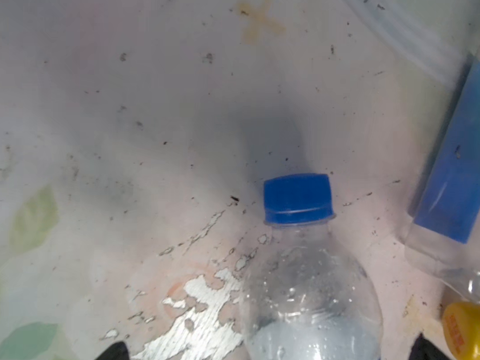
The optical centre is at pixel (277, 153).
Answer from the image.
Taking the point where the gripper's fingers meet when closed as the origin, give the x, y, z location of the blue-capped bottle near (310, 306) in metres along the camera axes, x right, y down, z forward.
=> (0.018, -0.004, 0.024)
